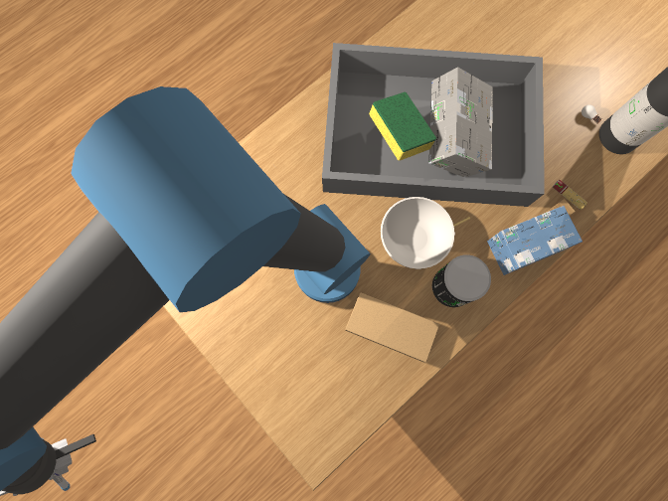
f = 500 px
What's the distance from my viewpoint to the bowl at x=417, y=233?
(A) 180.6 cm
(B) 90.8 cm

B

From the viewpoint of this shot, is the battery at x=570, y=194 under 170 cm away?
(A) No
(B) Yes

B

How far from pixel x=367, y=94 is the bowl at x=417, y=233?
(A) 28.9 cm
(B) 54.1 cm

A

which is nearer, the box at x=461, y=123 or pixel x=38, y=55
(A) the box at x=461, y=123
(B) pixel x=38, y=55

A

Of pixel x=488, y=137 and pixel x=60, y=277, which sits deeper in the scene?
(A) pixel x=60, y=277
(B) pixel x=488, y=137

B

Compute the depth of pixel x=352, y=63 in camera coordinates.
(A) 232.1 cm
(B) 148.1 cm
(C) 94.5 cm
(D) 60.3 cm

C

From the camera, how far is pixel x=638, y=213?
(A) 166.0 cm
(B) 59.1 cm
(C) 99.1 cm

A

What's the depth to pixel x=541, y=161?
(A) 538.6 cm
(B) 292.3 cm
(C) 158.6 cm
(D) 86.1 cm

D

